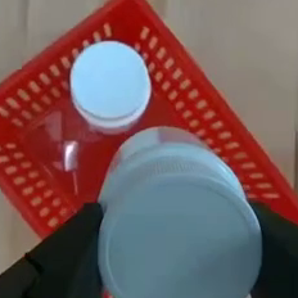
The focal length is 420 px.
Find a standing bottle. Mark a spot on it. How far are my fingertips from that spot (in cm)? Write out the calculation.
Where the fingertips would meet: at (183, 225), depth ≈ 10.9 cm
Standing bottle: at (110, 86), depth ≈ 19.0 cm
Forward = object depth - fingertip depth = 19.0 - 10.9 = 8.1 cm
Right of the fingertips ≈ -2.5 cm
Down from the fingertips ≈ -4.9 cm
Total distance = sqrt(forward^2 + right^2 + down^2) = sqrt(8.1^2 + (-2.5)^2 + (-4.9)^2) = 9.8 cm
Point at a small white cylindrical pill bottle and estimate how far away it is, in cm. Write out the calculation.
Position in the image: (180, 240)
Opposite edges: (101, 229), (260, 229)
Size in the image = 260 - 101 = 159 px
Actual size ≈ 3.4 cm
Depth = focal length * actual size / size in the image = 420 * 3.4 / 159 = 9.0 cm
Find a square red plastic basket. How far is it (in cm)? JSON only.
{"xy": [10, 131], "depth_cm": 24.6}
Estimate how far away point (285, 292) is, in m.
0.078
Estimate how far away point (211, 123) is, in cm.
23.1
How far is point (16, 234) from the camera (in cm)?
25.6
